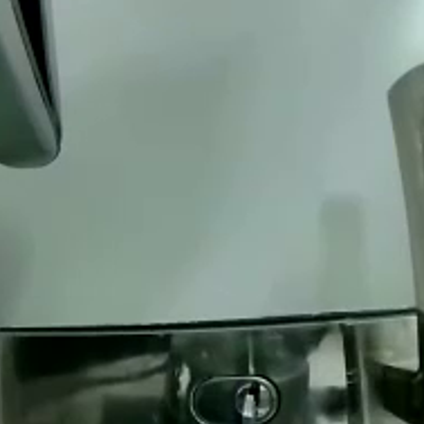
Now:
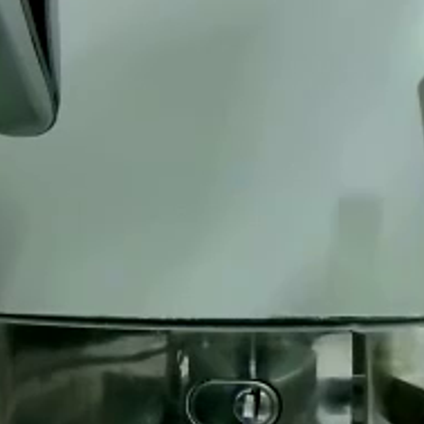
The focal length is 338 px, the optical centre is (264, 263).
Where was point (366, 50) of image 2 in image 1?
[340, 64]
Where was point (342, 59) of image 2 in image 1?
[318, 74]
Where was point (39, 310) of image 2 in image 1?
[44, 323]
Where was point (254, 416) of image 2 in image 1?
[254, 413]
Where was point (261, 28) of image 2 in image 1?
[241, 48]
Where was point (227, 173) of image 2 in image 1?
[217, 186]
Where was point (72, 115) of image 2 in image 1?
[73, 141]
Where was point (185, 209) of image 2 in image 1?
[179, 222]
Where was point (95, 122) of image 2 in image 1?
[90, 144]
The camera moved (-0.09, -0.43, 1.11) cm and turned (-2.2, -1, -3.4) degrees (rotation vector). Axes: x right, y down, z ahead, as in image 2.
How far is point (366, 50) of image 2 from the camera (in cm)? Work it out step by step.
Same point in image 1: (340, 64)
Lens distortion: too large to triangulate
Depth ≈ 17.1 cm
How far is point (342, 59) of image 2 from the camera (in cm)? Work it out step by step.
Same point in image 1: (318, 74)
Lens distortion: too large to triangulate
Depth ≈ 16.9 cm
